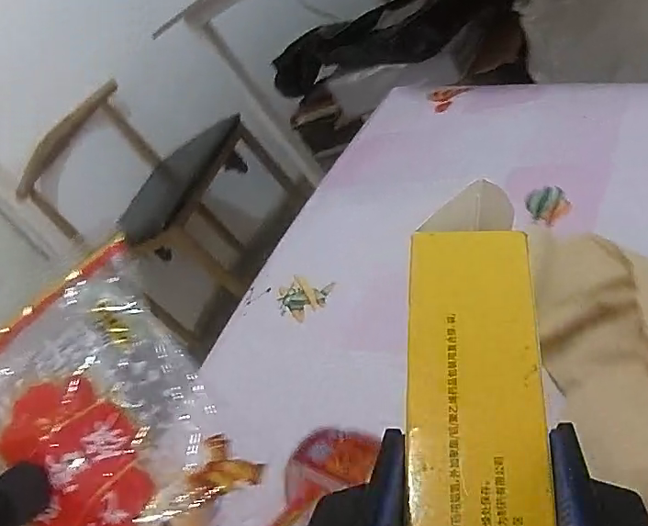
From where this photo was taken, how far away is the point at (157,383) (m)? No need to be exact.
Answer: 0.20 meters
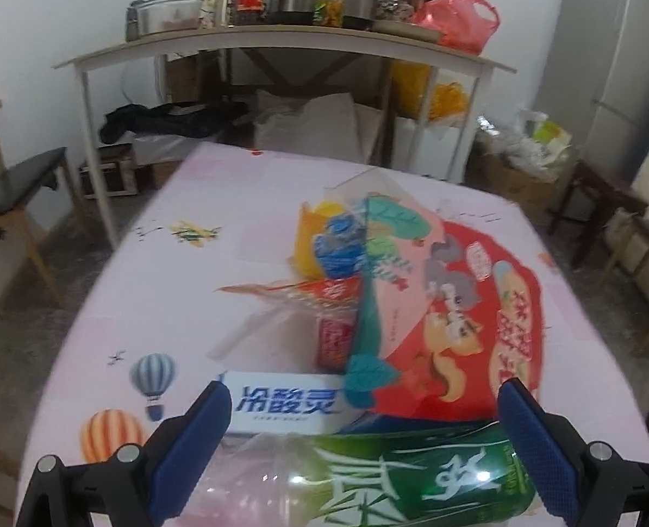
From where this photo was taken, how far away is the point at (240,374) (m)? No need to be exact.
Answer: 0.21 meters
